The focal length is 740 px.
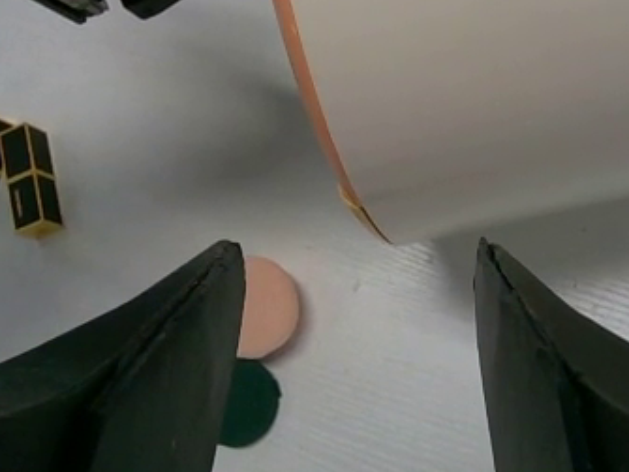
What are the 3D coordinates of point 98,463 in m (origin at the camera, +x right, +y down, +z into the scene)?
(-0.022, 0.024, 0.081)

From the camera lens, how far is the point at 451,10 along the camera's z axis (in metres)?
0.21

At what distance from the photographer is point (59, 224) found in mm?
507

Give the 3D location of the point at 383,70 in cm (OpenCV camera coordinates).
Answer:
(2.1, -5.0, 21.7)

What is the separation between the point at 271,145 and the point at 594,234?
0.21 meters

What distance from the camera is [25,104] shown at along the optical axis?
54.4 centimetres

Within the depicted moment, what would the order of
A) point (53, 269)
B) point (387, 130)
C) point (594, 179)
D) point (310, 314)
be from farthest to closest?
point (53, 269) > point (310, 314) > point (594, 179) > point (387, 130)

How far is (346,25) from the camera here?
212 mm

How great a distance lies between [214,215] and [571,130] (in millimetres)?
288

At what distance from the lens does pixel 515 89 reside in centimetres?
21.9

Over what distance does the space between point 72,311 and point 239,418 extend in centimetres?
13.9

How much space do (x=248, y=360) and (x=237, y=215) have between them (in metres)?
0.09

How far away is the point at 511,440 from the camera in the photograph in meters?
0.11

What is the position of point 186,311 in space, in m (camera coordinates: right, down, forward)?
(-0.018, 0.011, 0.111)

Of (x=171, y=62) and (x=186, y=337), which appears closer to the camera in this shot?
(x=186, y=337)

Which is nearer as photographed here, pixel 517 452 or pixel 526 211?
pixel 517 452

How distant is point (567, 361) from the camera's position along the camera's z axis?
86 mm

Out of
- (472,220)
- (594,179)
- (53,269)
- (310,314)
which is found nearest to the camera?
(594,179)

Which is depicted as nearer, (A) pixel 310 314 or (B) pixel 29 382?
(B) pixel 29 382

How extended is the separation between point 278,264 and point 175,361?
0.35 meters

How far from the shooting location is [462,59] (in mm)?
213

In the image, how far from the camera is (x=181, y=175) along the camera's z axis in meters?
0.49

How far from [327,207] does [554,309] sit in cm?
35.1
